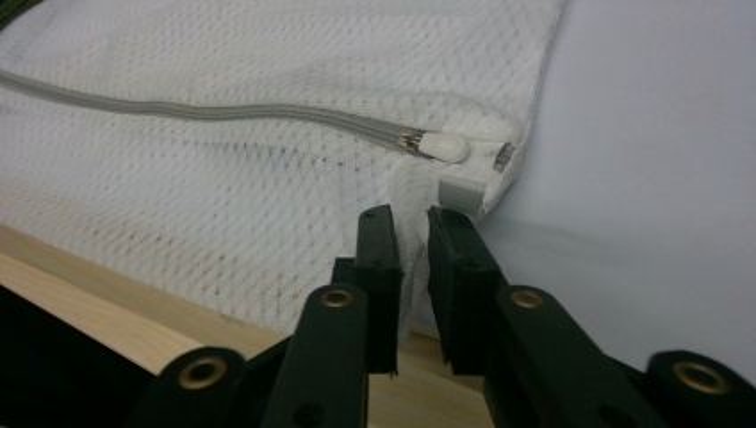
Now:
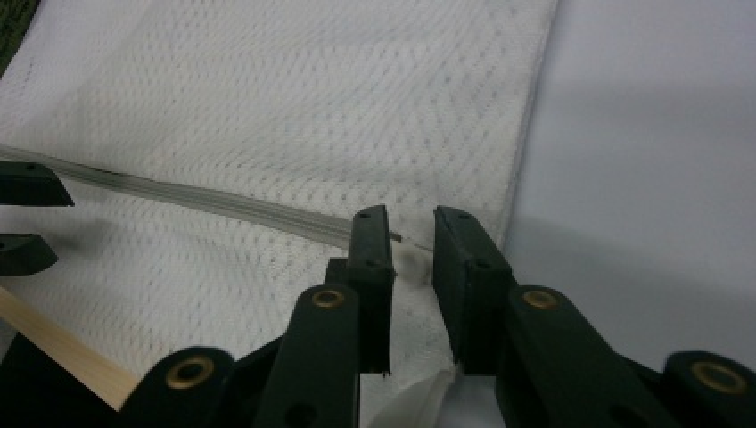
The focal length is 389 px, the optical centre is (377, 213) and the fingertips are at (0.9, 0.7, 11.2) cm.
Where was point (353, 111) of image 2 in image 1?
[397, 59]
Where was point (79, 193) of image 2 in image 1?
[93, 119]
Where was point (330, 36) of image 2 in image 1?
[378, 9]
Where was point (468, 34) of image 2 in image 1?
[499, 9]
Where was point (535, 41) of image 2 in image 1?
[551, 16]
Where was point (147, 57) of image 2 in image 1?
[193, 15]
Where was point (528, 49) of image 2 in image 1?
[546, 20]
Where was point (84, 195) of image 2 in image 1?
[100, 120]
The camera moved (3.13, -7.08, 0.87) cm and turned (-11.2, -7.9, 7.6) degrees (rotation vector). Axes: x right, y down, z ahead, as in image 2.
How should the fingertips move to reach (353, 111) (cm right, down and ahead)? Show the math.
Match in image 1: (397, 59)
Lens distortion: small
Without the rotation = (397, 59) rotated by (11.2, 7.9, -7.6) degrees = (428, -46)
Shift in y = -46 − 111 = -157 px
Pixels from centre = -46 − 213 = -259 px
Depth = (focal length × move down − pixels from centre × move ahead) / shift = (389 × (-7.08) − (-259) × 0.87) / (-157) = (-2754.12 − (-225.33)) / (-157) = -2528.79 / (-157) = 16.1 cm
Right of the camera = (x − centre x) × depth / focal length = (353 − 377) × 16.1 / 389 = -1.0 cm
Down from the camera = (y − centre y) × depth / focal length = (111 − 213) × 16.1 / 389 = -4.2 cm
Offset = (right, down, depth) − fingertips = (-1.0, -4.2, 16.1) − (0.9, 0.7, 11.2) = (-1.9, -4.9, 4.9) cm
If I closed now, would that point be between the fingertips? no
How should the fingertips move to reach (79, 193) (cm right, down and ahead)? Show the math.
Match in image 1: (93, 119)
Lens distortion: small
Without the rotation = (93, 119) rotated by (11.2, 7.9, -7.6) degrees = (141, 81)
Shift in y = 81 − 193 = -112 px
Pixels from centre = 81 − 213 = -132 px
Depth = (focal length × move down − pixels from centre × move ahead) / shift = (389 × (-7.08) − (-132) × 0.87) / (-112) = (-2754.12 − (-114.84)) / (-112) = -2639.28 / (-112) = 23.6 cm
Right of the camera ≈ -18.3 cm
Down from the camera ≈ -1.2 cm
Offset = (right, down, depth) − fingertips = (-18.3, -1.2, 23.6) − (0.9, 0.7, 11.2) = (-19.2, -1.9, 12.4) cm
If I closed now, would that point be between the fingertips? no
